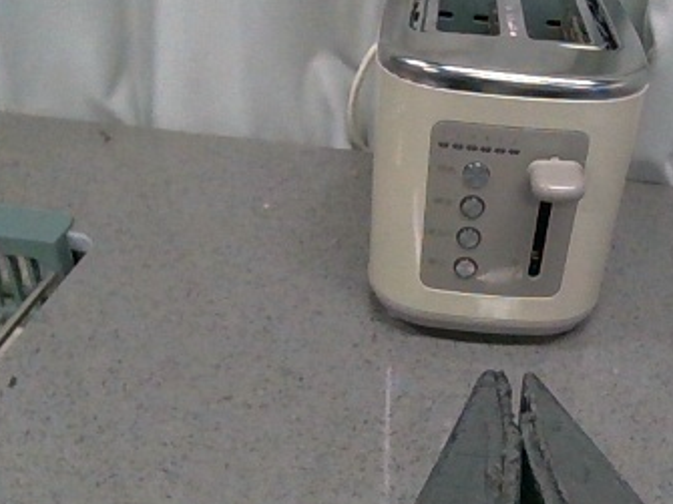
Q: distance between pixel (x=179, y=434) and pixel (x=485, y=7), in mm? About 326 mm, straight-line.
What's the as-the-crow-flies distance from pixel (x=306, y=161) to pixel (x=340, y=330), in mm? Estimated: 245 mm.
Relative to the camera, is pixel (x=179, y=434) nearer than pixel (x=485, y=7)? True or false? true
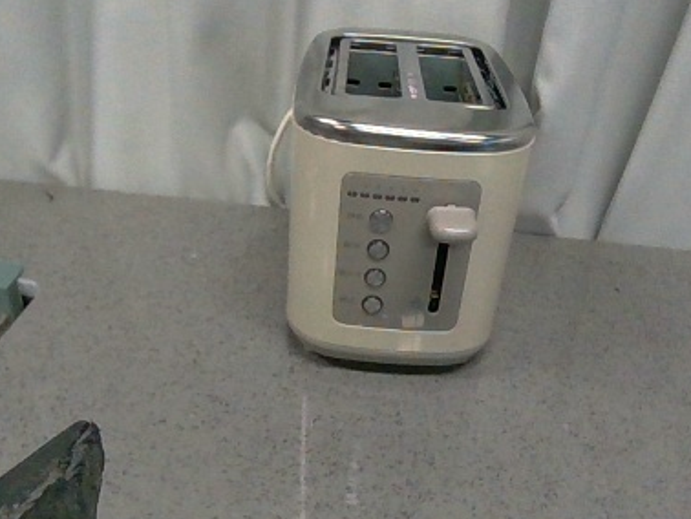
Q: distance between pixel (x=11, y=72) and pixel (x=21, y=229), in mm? About 151 mm, straight-line.
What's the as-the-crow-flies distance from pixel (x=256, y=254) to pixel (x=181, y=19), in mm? Estimated: 217 mm.
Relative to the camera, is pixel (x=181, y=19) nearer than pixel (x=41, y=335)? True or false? false
